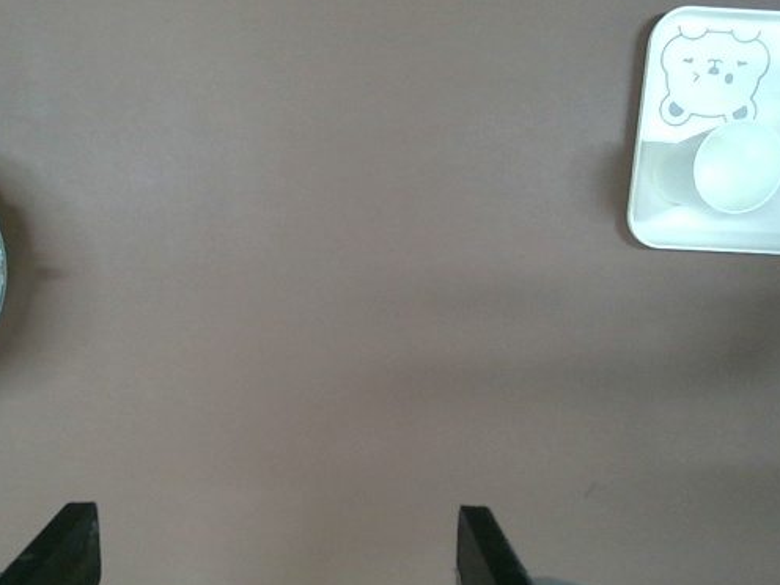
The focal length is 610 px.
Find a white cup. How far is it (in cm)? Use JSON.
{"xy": [728, 167], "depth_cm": 51.9}
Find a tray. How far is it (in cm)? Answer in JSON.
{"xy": [722, 65], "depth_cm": 56.9}
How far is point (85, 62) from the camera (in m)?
0.56
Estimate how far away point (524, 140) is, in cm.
58.0
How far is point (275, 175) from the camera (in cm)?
58.3
